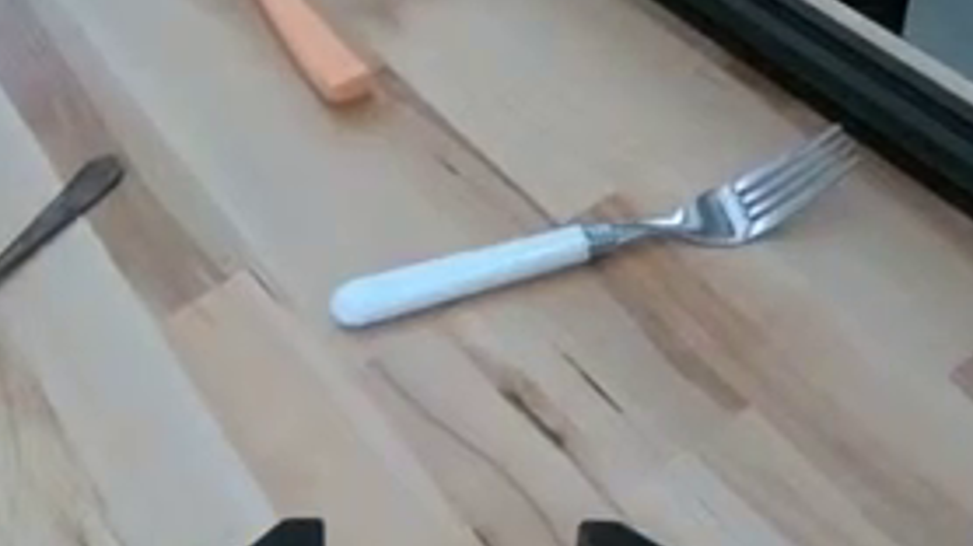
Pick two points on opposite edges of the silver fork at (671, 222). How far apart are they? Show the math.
Actual size ≈ 17.1 cm
Opposite edges: (351, 324), (848, 167)
Size in the image = √((848 - 351)² + (324 - 167)²) = 521 px
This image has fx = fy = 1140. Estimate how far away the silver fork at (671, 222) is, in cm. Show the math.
Distance from the camera = focal length · actual size / size in the image = 1140 · 17.1 / 521 = 37.4 cm
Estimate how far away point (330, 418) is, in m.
0.36
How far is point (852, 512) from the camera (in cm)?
30.6
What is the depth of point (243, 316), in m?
0.39
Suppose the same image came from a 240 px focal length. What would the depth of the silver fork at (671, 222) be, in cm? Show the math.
Distance from the camera = focal length · actual size / size in the image = 240 · 17.1 / 521 = 7.9 cm
